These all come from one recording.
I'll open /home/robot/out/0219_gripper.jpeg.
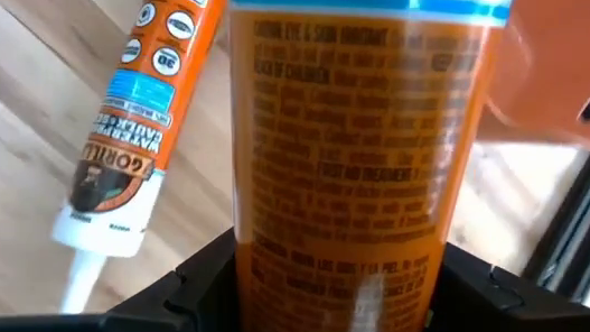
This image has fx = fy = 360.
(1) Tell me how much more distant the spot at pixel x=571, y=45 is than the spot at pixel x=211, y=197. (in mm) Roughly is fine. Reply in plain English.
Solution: 82 mm behind.
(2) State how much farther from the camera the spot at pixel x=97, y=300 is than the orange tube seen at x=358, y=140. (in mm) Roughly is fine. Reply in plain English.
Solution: The spot at pixel x=97, y=300 is farther by 195 mm.
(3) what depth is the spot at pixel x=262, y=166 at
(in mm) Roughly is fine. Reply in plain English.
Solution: 62 mm.
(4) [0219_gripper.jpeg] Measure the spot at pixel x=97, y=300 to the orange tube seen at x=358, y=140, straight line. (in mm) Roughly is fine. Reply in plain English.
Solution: roughly 264 mm
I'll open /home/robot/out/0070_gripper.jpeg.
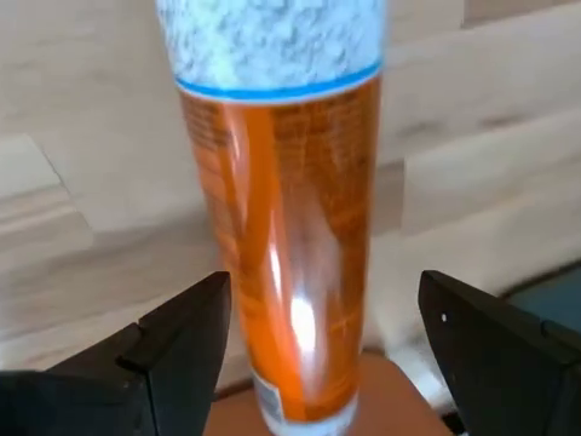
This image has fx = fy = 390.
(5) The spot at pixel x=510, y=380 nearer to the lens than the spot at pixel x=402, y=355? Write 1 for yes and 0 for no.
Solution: 1
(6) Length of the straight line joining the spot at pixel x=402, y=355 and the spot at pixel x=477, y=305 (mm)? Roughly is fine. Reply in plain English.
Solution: Around 190 mm, point to point.
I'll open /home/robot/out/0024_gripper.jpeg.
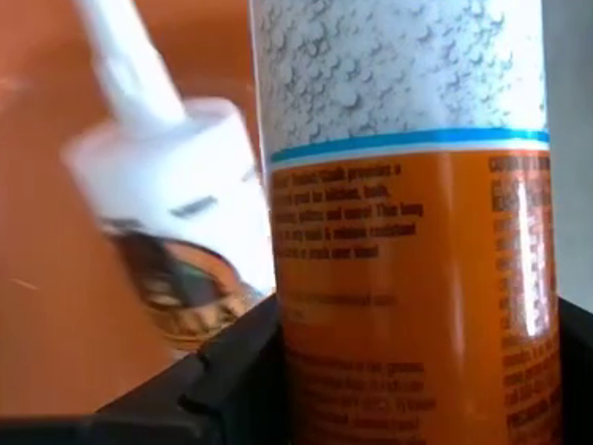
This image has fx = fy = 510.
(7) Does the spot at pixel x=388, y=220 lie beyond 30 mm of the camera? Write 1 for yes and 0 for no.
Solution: 1
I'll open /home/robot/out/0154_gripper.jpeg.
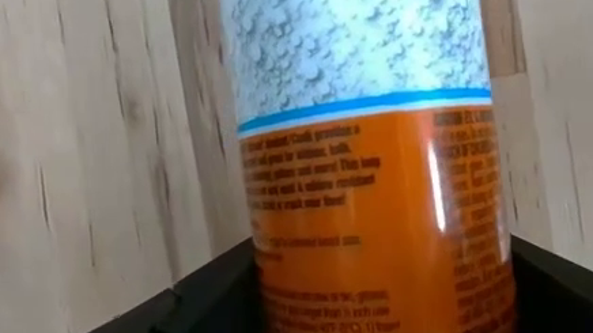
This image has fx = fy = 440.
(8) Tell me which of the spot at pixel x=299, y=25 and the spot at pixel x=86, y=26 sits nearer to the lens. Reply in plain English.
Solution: I'd say the spot at pixel x=299, y=25.
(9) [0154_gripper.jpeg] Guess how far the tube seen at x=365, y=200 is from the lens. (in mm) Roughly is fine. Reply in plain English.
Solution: Looks like 70 mm.
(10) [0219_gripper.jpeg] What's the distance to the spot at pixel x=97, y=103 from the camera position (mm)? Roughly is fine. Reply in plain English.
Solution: The depth is 255 mm.
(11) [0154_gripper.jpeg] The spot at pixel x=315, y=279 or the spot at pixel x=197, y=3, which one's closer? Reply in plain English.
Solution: I'd say the spot at pixel x=315, y=279.
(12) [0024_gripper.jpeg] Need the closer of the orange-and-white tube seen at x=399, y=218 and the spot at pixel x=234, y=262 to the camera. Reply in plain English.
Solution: That's the orange-and-white tube seen at x=399, y=218.
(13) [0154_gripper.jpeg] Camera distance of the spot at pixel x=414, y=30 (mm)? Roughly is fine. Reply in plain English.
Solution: I'd say 70 mm.
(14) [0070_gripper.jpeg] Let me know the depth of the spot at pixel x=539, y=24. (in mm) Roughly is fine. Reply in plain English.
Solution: Looks like 138 mm.
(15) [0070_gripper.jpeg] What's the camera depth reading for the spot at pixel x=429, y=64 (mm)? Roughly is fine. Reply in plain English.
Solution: It's roughly 134 mm from the lens.
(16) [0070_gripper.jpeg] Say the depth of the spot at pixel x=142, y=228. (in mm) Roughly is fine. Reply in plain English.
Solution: Depth: 138 mm.
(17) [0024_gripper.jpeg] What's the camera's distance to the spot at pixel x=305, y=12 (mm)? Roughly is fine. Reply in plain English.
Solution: The camera is 73 mm from the spot at pixel x=305, y=12.
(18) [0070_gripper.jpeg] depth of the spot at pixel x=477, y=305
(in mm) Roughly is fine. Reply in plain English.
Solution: That's 80 mm.
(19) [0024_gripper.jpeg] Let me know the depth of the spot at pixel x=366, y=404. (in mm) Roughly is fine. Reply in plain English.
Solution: 70 mm from the camera.
